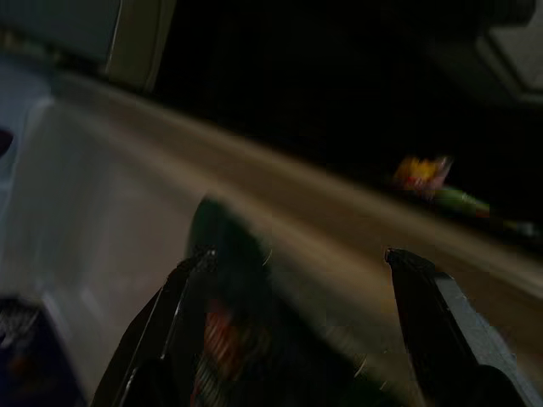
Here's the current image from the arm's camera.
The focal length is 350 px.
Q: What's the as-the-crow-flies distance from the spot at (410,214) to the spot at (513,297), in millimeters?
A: 42
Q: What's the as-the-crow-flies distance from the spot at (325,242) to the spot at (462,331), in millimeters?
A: 80
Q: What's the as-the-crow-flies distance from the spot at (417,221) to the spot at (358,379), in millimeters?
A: 61
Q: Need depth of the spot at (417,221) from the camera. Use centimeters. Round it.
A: 13
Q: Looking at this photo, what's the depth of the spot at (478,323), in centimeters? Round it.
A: 7
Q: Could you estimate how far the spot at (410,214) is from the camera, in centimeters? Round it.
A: 13
